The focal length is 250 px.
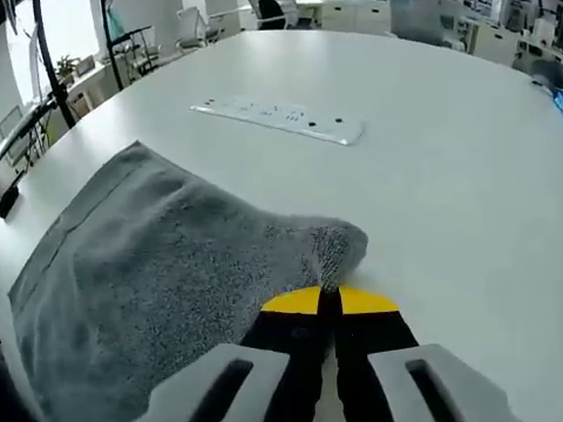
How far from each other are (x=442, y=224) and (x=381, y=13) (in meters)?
2.378

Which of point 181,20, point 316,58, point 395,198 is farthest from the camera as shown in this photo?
point 181,20

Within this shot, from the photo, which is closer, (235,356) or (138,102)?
(235,356)

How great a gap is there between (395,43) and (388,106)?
427 millimetres

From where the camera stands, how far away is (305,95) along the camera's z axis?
341 millimetres

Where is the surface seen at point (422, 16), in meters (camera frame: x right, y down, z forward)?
(1.090, -1.555, 1.297)

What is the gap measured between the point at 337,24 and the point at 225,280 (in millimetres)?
2692

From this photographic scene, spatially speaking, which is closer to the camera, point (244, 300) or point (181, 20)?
point (244, 300)

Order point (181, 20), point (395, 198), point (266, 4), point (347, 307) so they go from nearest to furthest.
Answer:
point (347, 307), point (395, 198), point (266, 4), point (181, 20)

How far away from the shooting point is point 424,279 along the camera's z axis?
14.8 centimetres

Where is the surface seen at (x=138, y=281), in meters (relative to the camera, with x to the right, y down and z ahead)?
(-0.114, 0.059, 0.168)

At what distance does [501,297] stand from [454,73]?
1.556 feet

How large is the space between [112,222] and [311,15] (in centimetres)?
299.4

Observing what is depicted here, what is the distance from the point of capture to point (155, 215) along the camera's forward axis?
0.210 m

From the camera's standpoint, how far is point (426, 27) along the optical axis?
132.9 cm

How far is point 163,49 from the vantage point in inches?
103.34

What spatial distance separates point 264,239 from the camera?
165mm

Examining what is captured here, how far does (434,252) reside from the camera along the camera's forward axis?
158 millimetres

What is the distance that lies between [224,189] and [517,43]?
2494mm

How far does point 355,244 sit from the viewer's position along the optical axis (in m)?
0.134

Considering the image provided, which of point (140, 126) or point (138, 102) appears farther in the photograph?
point (138, 102)

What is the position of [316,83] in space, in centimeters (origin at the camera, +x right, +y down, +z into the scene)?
(5.2, -20.9, 36.8)

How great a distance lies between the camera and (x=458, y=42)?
1.222 meters
